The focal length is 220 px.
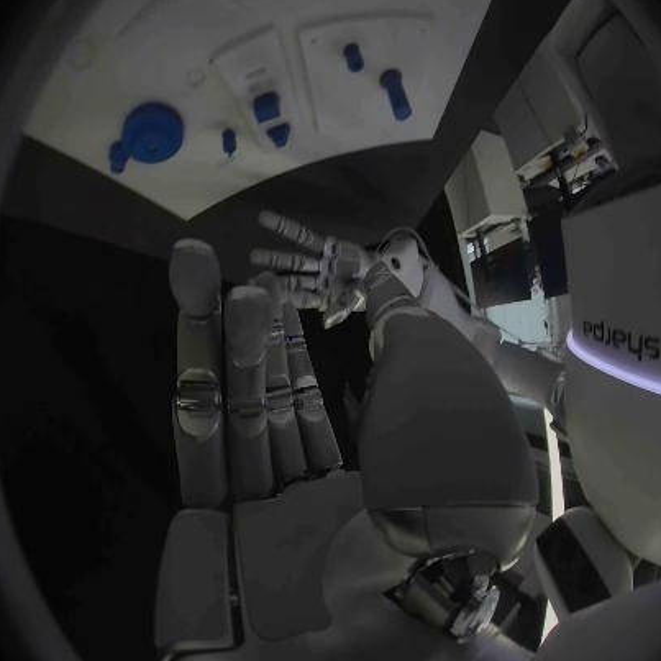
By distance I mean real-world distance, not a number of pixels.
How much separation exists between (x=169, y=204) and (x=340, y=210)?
296 mm

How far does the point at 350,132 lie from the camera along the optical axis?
0.734 feet

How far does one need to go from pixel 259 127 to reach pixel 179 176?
107 mm

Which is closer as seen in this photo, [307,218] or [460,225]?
[307,218]

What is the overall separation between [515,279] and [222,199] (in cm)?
168.8

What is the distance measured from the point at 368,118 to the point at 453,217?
1.349m

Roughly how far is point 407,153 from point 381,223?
0.770ft

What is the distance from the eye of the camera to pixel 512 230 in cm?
147.7

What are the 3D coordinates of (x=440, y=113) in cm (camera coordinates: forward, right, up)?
(20.8, 13.3, 22.3)

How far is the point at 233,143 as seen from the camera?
17.4 cm

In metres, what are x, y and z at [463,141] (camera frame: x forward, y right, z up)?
(0.260, 0.202, 0.241)

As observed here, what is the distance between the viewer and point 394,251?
0.321 meters

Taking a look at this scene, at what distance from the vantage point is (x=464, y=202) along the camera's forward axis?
1.145 metres

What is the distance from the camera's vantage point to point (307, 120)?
196 millimetres

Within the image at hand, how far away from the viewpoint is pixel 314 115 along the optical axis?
0.629ft

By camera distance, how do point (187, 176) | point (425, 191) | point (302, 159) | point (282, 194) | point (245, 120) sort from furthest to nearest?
1. point (425, 191)
2. point (282, 194)
3. point (302, 159)
4. point (187, 176)
5. point (245, 120)

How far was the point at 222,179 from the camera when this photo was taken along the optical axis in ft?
0.785

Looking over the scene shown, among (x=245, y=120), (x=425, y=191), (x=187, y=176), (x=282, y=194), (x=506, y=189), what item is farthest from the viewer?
(x=506, y=189)

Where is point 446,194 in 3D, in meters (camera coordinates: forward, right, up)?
(1.211, 0.742, 0.722)

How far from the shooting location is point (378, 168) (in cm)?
30.6

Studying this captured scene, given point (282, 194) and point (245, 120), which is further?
point (282, 194)

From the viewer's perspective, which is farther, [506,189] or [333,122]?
[506,189]

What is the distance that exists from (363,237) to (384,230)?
2.31 inches
